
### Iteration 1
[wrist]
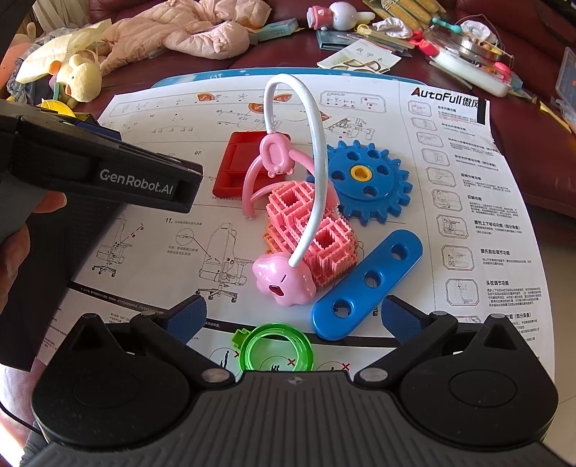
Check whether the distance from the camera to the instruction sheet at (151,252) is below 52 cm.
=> yes
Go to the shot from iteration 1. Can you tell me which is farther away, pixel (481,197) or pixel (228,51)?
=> pixel (228,51)

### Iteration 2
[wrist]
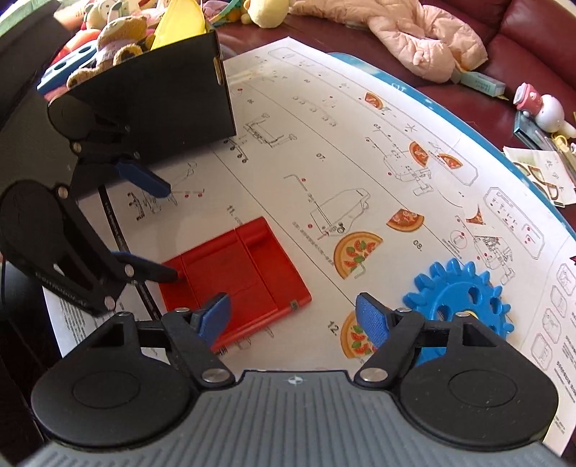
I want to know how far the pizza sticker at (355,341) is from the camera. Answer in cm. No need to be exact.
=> 18 cm
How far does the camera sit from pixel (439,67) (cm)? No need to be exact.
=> 48 cm
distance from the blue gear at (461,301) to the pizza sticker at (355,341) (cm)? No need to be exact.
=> 10 cm
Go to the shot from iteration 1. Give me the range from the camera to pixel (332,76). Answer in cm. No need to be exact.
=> 40 cm
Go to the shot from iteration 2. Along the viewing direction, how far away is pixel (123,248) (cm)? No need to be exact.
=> 21 cm
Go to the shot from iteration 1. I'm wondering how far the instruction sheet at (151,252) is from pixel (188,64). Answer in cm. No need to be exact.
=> 58 cm
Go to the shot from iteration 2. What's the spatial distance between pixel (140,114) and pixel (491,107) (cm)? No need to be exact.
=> 70 cm
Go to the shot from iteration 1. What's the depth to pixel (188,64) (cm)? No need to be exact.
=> 57 cm
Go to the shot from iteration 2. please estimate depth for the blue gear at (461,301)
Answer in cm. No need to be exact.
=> 19 cm
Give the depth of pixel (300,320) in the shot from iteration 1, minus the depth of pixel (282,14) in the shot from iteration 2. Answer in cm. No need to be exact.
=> -24 cm
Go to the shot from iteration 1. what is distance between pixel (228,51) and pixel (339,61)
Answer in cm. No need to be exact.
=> 31 cm
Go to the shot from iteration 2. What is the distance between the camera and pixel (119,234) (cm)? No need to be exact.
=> 22 cm
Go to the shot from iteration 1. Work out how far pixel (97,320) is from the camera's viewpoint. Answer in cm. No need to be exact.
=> 7 cm
